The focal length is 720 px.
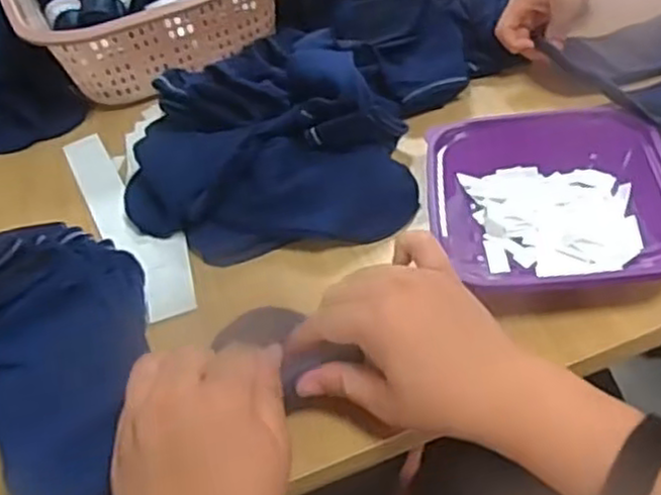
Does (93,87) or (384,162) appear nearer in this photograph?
(384,162)

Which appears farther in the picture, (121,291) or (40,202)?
(40,202)

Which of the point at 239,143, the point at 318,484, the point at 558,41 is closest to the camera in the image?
the point at 318,484

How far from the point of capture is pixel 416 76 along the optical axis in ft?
2.292

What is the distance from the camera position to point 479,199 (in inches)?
23.17

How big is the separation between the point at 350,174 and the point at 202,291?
0.151 m

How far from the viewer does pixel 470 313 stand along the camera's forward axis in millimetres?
446

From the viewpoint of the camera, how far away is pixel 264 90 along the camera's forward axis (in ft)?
2.037

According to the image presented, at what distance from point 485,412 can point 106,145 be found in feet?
1.762

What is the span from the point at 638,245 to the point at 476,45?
11.95 inches

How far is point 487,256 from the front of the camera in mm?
552

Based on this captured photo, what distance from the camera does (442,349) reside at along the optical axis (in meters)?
0.424

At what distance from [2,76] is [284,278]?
45.9 cm

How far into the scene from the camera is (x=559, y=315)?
49.9 cm

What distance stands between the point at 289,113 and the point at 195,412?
28.7 cm

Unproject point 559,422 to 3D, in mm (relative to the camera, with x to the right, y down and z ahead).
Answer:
(128, 97, 398)

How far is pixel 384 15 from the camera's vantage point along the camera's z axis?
0.733 meters

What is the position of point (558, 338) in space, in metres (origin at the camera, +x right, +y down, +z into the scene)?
(0.157, 0.062, 0.486)

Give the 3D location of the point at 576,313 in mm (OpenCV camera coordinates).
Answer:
(175, 46, 499)

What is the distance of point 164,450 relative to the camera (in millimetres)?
416

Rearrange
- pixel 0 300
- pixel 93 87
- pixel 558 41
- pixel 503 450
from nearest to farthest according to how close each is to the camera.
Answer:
pixel 503 450 → pixel 0 300 → pixel 558 41 → pixel 93 87

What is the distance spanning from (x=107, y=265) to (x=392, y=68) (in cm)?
32.3
